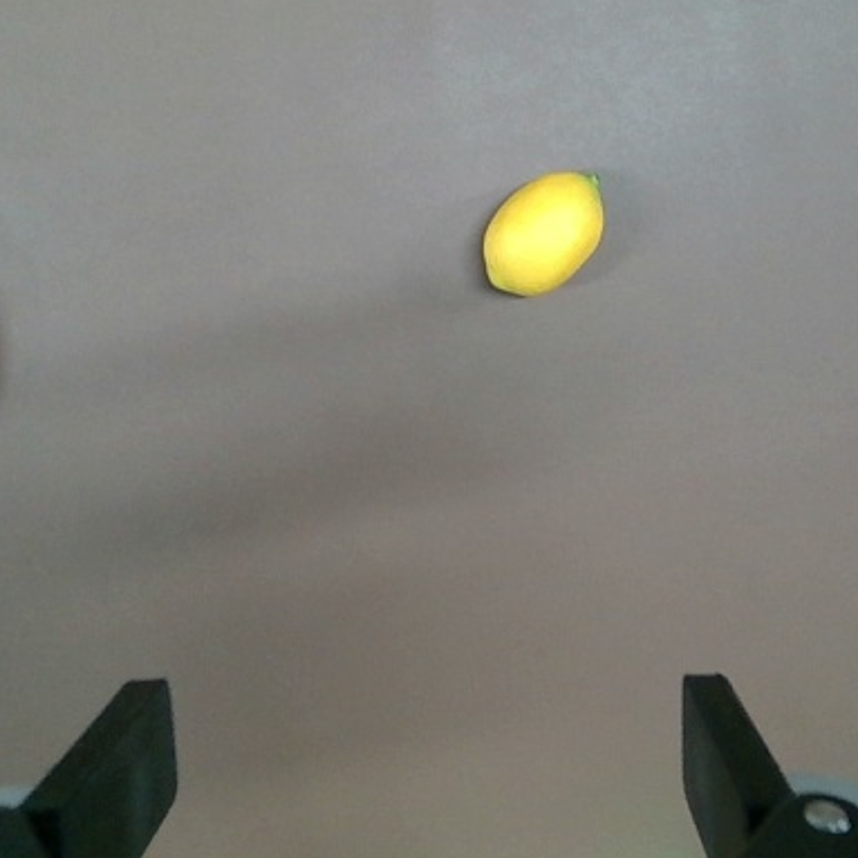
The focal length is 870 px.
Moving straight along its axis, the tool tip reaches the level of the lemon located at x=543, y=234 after 37.4 cm.
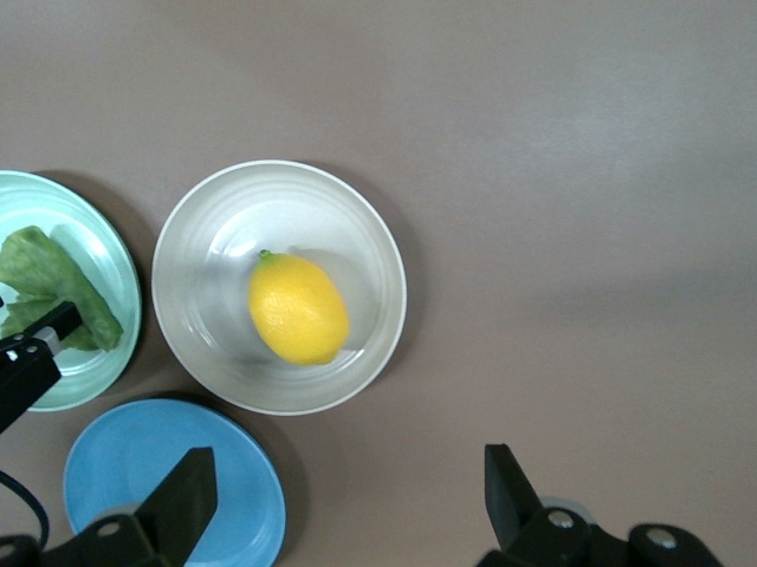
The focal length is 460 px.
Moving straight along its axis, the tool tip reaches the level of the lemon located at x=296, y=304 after 14.8 cm.
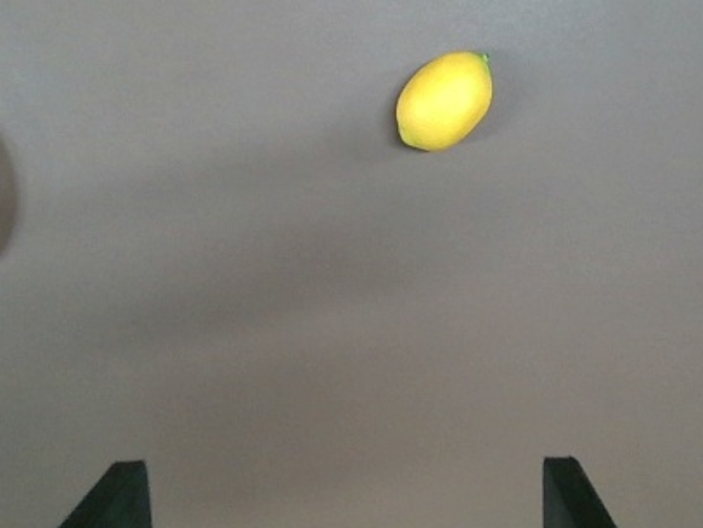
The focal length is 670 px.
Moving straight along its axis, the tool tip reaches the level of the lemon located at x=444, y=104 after 35.9 cm.
